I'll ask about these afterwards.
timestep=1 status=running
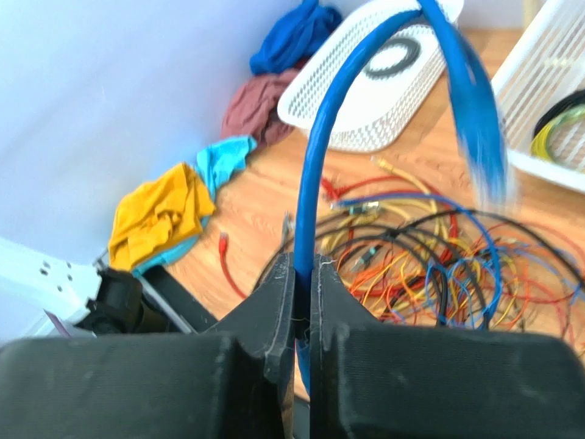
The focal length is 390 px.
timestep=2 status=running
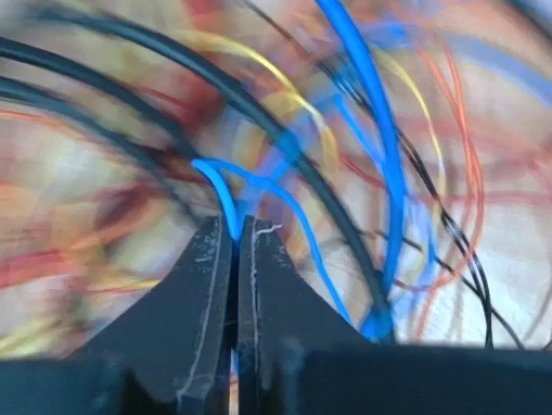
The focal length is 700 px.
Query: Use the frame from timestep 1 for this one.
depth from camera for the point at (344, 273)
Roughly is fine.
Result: 21 inches
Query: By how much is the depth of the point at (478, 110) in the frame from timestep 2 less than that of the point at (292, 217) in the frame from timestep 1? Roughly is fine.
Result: 15 inches
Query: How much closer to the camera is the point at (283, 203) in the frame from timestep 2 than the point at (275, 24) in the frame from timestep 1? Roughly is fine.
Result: 24 inches
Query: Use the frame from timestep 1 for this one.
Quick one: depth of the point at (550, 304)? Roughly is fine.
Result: 16 inches
